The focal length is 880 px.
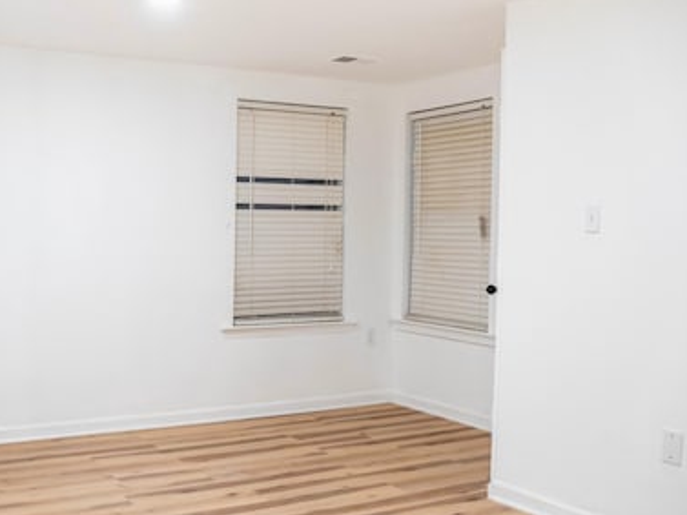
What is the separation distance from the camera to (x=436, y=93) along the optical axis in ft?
20.2

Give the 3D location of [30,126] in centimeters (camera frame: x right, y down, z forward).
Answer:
(-186, -78, 510)

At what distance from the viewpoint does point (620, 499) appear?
3.75 metres

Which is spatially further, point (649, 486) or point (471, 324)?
point (471, 324)

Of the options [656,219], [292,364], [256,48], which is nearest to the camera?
[656,219]

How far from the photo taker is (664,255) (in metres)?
3.58

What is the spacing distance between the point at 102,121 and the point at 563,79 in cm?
280

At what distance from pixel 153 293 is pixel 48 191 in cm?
93

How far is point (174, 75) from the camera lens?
5582 mm

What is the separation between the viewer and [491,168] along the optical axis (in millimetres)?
5800

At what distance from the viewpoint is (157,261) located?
558cm

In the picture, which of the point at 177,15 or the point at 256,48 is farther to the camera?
the point at 256,48

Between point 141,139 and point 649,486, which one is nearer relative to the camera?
point 649,486

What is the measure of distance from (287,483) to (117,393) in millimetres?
1513

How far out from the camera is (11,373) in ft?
16.6

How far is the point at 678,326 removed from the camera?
3531mm

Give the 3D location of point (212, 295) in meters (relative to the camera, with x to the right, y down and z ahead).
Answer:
(-0.87, 0.25, 5.79)

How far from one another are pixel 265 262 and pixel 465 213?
1390 mm

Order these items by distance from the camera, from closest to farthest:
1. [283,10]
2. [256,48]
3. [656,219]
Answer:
1. [656,219]
2. [283,10]
3. [256,48]

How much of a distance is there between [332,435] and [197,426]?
88cm

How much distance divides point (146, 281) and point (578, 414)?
9.30 ft

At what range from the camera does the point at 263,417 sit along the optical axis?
235 inches

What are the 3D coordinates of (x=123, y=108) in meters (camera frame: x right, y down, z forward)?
(-1.37, -0.93, 5.40)
